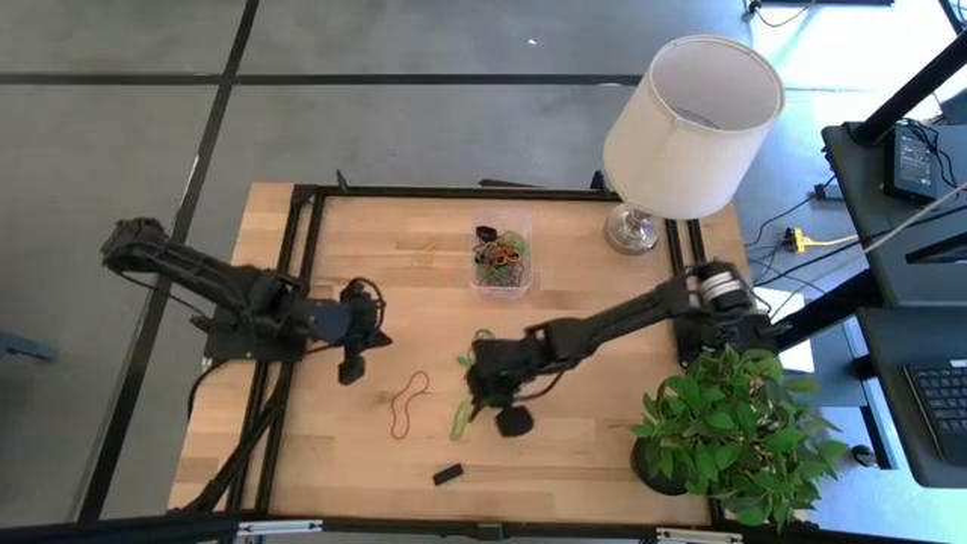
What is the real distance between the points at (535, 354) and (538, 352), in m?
0.007
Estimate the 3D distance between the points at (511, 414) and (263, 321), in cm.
42.7
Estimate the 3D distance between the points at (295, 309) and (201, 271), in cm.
15.5
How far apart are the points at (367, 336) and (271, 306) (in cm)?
17.1
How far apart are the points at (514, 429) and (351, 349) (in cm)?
30.8
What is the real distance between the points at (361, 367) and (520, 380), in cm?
26.6
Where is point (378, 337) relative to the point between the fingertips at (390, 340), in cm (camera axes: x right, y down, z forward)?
-1.6, -1.0, -3.2
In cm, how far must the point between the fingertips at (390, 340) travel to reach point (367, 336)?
7.5
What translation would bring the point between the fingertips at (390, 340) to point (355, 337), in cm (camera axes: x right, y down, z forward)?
-4.4, -1.6, -7.8
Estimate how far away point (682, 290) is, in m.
0.678
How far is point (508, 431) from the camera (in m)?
0.814
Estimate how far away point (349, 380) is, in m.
0.786
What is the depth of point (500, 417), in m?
0.828
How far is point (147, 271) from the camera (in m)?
0.777
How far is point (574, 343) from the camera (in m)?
0.746
